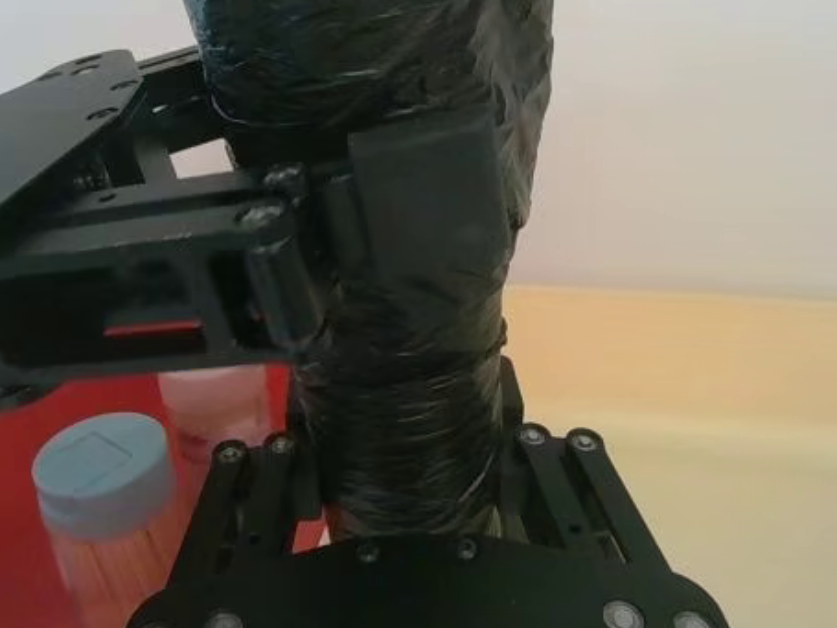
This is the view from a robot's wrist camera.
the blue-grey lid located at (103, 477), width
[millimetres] 47 millimetres, roughly.
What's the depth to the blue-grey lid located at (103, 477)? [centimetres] 26.6 centimetres from the camera.
